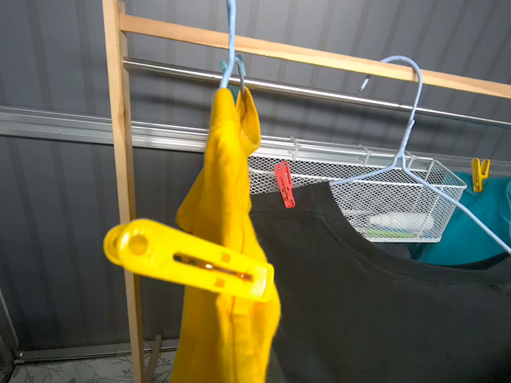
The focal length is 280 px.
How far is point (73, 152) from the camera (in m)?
0.42
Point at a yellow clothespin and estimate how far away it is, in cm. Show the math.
Position in the image: (482, 171)
Edges: (481, 160), (481, 191)
Size in the image = 191 - 160 = 31 px
True size ~ 5.4 cm
Distance from the camera = focal length * true size / size in the image = 280 * 5.4 / 31 = 48.8 cm
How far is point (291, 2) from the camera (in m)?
0.39
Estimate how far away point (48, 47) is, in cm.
35.9
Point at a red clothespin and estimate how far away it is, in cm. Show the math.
Position in the image: (280, 169)
Edges: (280, 163), (290, 207)
Size in the image = sqrt((290 - 280)**2 + (207 - 163)**2) = 45 px
True size ~ 5.4 cm
Distance from the camera = focal length * true size / size in the image = 280 * 5.4 / 45 = 33.6 cm
